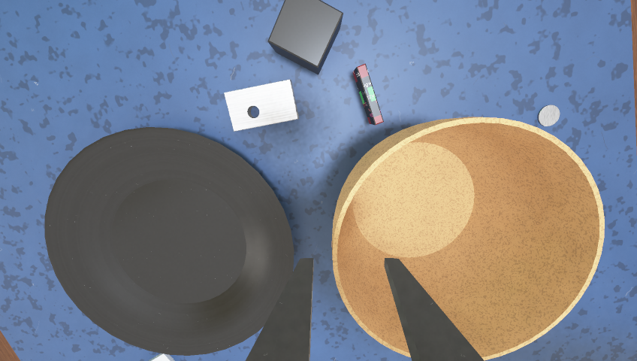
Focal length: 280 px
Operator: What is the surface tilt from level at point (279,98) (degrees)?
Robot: ~0 degrees
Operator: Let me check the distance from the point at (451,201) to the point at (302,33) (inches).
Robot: ~8.4 inches
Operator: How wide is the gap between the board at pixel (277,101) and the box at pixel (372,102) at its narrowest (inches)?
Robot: ~2.3 inches
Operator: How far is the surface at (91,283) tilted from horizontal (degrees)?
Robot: ~22 degrees
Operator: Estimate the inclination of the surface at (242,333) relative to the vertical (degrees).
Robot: ~68 degrees
